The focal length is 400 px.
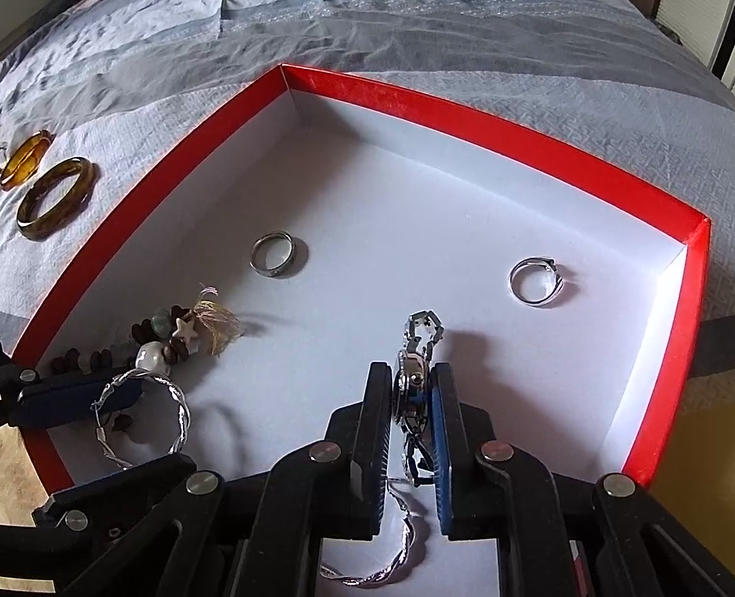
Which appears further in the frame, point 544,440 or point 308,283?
point 308,283

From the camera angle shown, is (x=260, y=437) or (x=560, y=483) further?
(x=260, y=437)

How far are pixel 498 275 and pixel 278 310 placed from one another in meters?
0.083

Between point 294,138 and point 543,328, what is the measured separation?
15.1cm

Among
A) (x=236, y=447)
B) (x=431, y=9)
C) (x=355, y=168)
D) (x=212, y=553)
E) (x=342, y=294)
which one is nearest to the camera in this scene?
(x=212, y=553)

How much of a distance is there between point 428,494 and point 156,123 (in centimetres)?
27.3

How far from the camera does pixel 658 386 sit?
0.089m

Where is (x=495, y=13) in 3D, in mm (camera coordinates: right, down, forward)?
(114, -269, 291)

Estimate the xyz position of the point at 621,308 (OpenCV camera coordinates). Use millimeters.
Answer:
(93, 5, 125)

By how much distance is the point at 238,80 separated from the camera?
0.241m

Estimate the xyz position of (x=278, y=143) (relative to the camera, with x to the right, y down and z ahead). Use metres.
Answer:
(-0.048, -0.080, 0.193)

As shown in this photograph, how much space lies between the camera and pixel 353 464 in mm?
80

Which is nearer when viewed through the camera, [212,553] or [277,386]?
[212,553]

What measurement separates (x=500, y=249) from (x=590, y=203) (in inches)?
1.57

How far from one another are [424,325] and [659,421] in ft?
0.259

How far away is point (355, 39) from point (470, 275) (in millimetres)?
225

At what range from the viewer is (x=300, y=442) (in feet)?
0.410

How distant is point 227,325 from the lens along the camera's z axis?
0.150 metres

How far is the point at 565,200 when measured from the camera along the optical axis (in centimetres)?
13.5

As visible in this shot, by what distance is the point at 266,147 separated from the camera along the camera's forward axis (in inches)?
7.48

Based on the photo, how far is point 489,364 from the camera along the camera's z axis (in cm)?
12.7

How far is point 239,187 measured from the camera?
18.3cm

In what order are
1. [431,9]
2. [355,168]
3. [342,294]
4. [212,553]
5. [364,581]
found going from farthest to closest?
1. [431,9]
2. [355,168]
3. [342,294]
4. [364,581]
5. [212,553]
